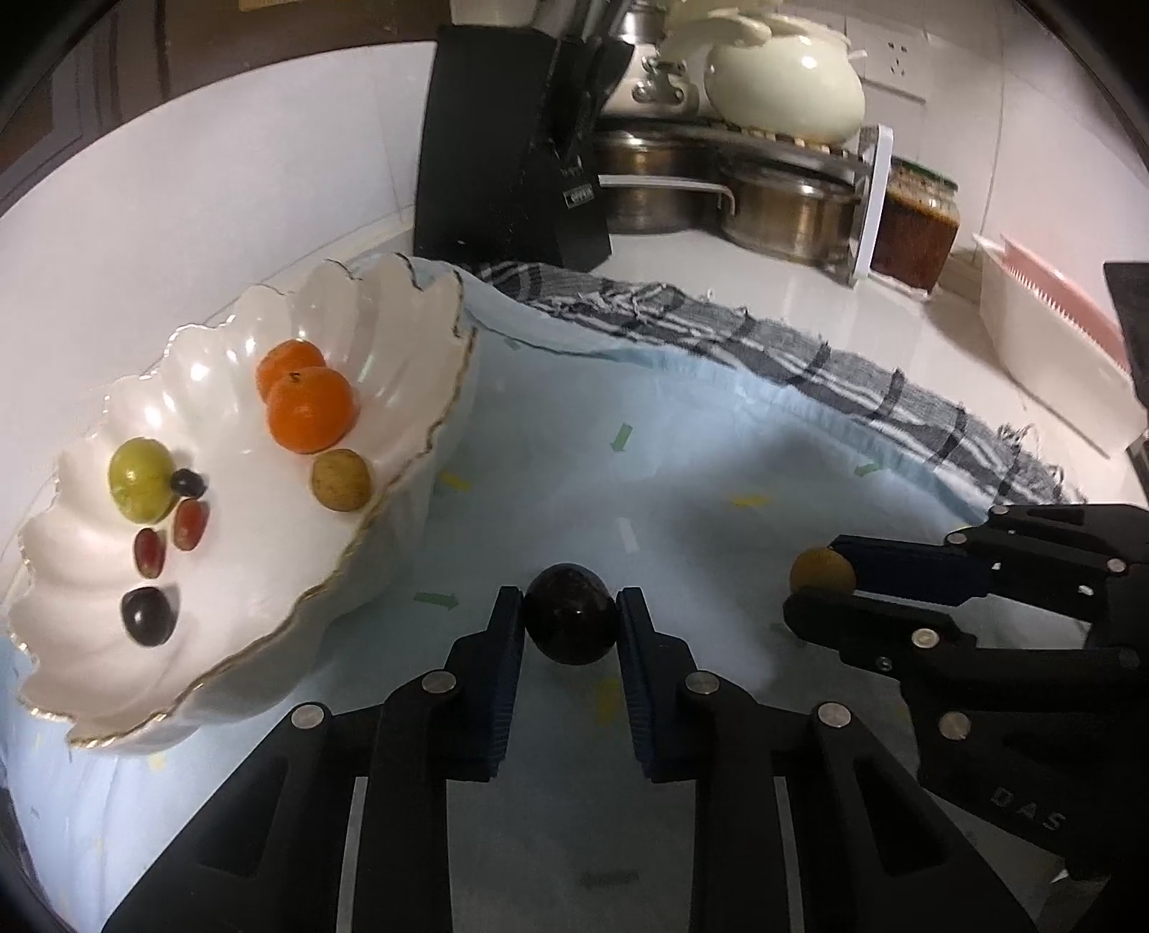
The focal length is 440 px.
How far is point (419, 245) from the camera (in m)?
0.350
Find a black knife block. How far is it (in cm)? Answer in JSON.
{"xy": [502, 144], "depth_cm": 23.9}
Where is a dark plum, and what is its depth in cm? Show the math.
Pixel: (568, 615)
Edge pixels: (532, 640), (608, 591)
Apparent span = sqrt((608 - 532)^2 + (640 - 591)^2) = 90 px
Real span: about 2.4 cm
Distance from the camera = focal length * real span / apparent span = 440 * 2.4 / 90 = 11.7 cm
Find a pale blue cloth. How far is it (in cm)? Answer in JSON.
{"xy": [646, 459], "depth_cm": 18.4}
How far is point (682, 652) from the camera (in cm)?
9.0
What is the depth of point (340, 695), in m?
0.126
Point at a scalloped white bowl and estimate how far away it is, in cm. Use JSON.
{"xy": [403, 302], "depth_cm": 20.1}
